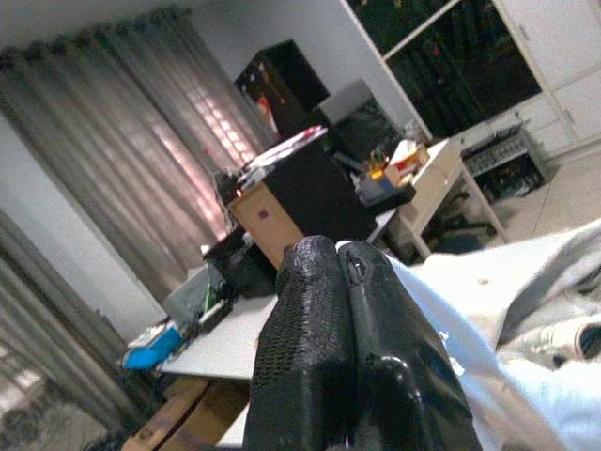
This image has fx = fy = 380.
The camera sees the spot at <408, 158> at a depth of 138.1 centimeters.
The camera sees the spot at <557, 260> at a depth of 42.9 centimeters.
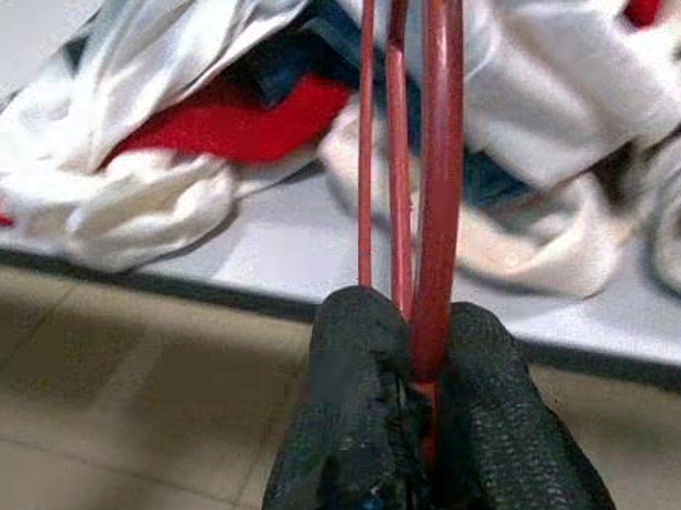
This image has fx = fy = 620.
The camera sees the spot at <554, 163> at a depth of 25.6 centimeters.
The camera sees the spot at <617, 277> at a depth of 25.9 centimeters.
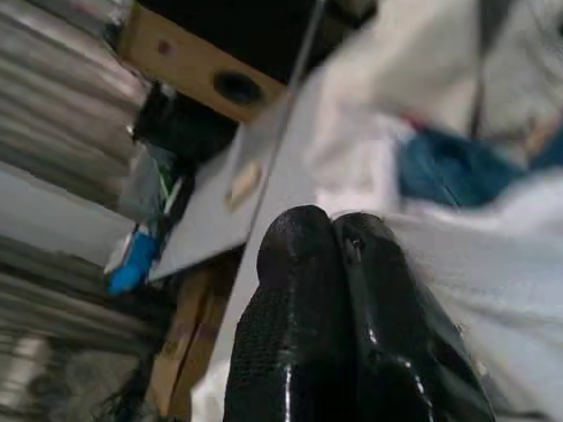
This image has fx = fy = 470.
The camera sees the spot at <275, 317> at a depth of 6.5 centimeters.
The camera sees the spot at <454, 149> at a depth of 21.5 centimeters.
